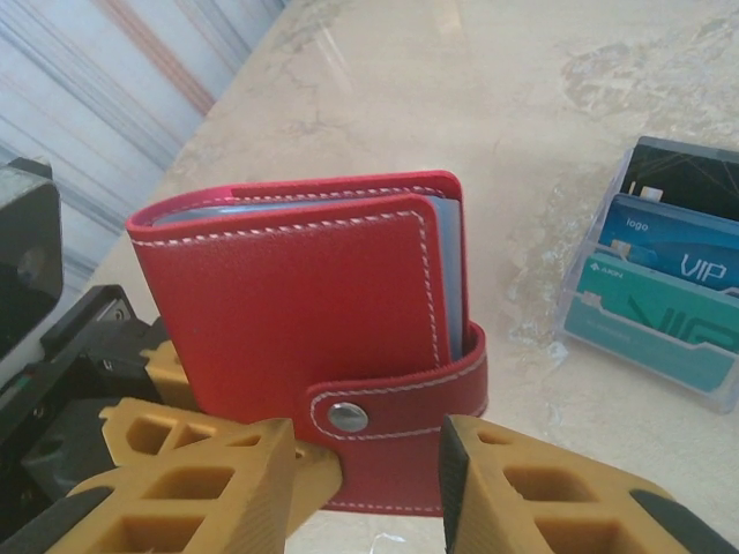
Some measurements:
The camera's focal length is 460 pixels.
Question: distance left right from fingers to the dark VIP card at pixel [678, 173]? Round it.
Answer: Right by 18cm

Question: Is the pointing axis of your fingers within 1cm of the red cover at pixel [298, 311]? Return a boolean.
Answer: False

Question: Looking down the gripper's axis, how far ahead of the tips is the red cover? Round it.
Answer: 2cm

